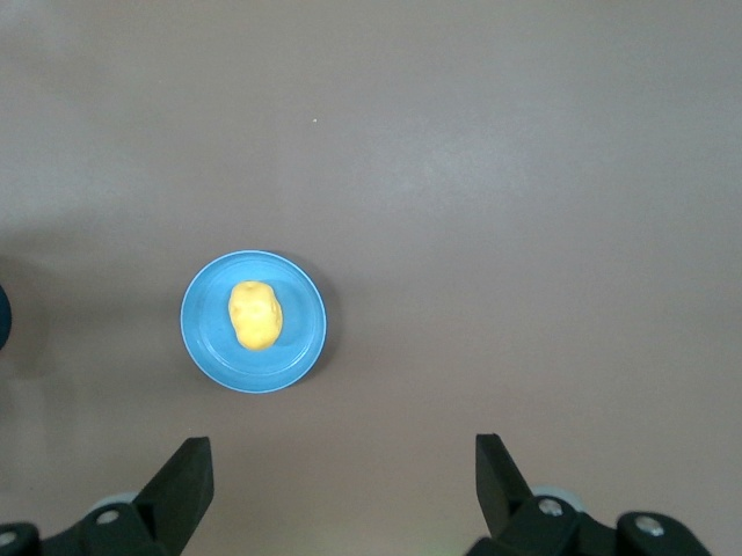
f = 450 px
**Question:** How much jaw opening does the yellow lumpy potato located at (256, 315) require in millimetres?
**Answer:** Roughly 68 millimeters.

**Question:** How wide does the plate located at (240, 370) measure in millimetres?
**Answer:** The plate located at (240, 370): about 197 millimeters.

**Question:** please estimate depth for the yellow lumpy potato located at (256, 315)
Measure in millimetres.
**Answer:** It's 578 millimeters away.

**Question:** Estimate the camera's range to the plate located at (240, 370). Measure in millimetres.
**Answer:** The camera is 624 millimeters from the plate located at (240, 370).

